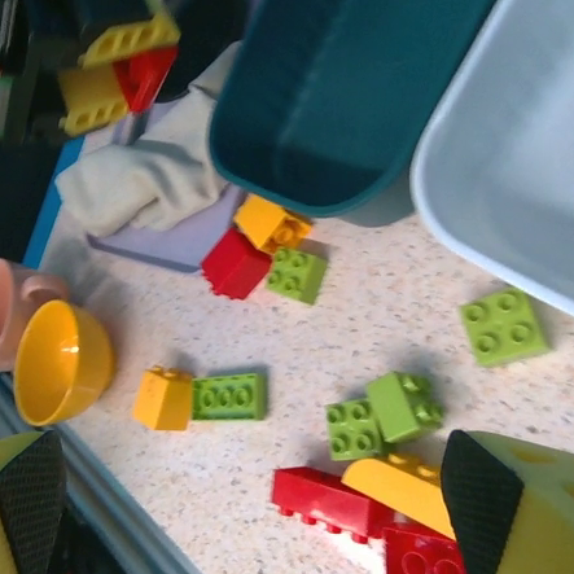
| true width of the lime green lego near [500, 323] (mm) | 32 |
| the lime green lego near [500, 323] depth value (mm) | 246 |
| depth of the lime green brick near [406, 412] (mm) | 254 |
